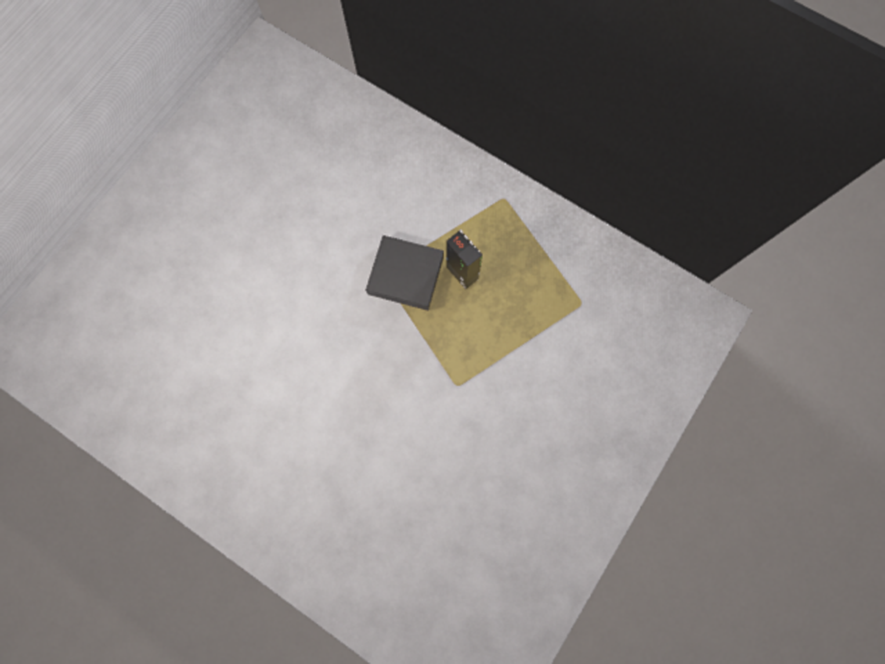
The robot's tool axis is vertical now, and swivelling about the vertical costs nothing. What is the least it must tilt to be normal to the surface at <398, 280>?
0°
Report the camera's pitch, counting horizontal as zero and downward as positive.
77°
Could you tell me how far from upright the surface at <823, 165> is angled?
0°
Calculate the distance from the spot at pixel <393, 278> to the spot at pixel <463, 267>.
148 millimeters
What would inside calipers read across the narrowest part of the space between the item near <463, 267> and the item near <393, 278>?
8 millimeters
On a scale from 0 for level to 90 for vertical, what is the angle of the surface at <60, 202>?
90°
